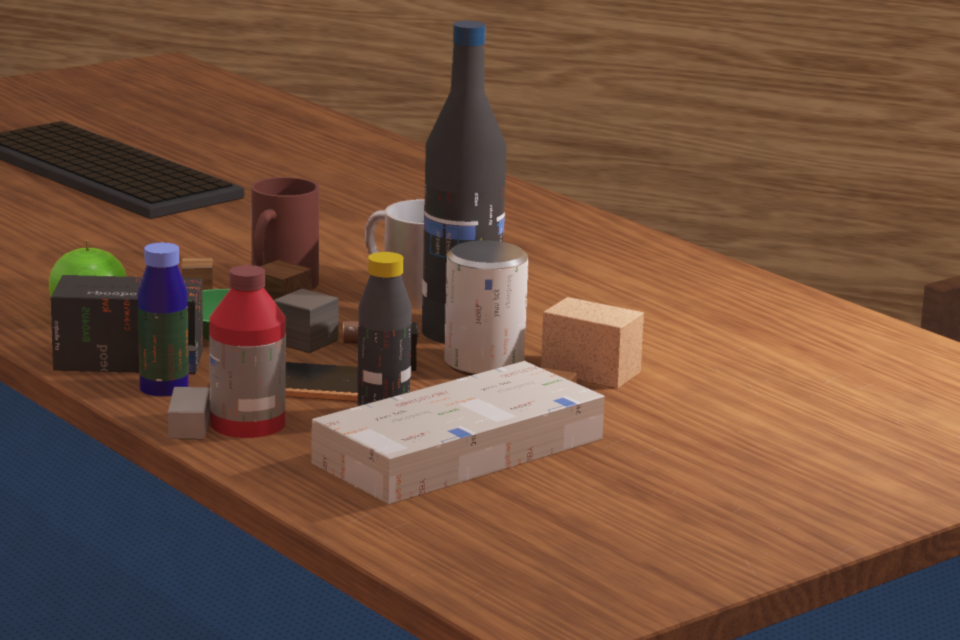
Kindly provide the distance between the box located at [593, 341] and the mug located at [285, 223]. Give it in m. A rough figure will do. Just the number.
0.4
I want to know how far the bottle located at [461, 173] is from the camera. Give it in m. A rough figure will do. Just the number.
2.3
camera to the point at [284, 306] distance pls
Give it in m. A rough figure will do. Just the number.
2.3
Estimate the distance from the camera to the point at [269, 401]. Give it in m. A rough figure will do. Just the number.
2.1
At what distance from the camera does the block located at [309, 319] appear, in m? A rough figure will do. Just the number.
2.3
